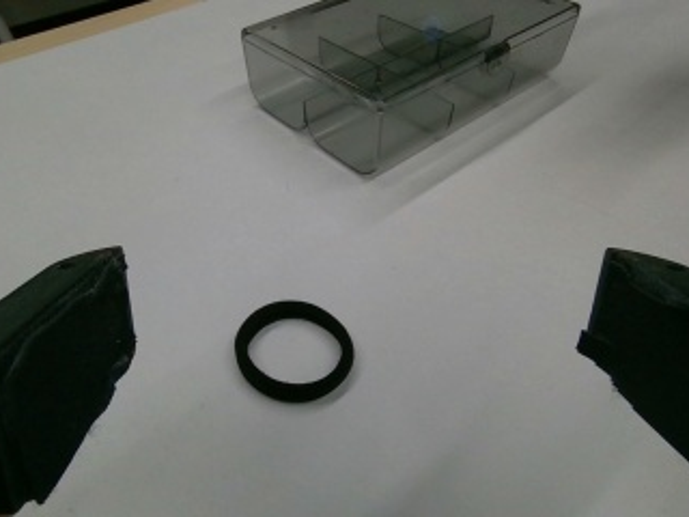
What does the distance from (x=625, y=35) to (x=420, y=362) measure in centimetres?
35.6

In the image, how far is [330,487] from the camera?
0.510 feet

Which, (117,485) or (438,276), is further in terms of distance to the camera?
(438,276)

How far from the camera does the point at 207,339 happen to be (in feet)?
0.63

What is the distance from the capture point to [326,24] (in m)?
0.32

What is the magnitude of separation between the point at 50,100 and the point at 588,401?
37.1cm

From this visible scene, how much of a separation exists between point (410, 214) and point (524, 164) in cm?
8.0

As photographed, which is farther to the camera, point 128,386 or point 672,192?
point 672,192

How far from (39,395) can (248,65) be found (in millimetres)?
268

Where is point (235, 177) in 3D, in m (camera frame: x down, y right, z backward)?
(-0.046, -0.062, -0.264)

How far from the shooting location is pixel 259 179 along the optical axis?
10.35 inches

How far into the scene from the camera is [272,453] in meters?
0.16

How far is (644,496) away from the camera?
15.5 centimetres

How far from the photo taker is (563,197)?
253 millimetres

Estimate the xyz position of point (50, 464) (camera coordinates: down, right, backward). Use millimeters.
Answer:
(29, -42, -64)

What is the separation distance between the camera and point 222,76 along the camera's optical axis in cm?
34.2

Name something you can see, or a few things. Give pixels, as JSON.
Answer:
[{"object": "ring", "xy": [293, 350]}]

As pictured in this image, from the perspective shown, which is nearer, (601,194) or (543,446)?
(543,446)
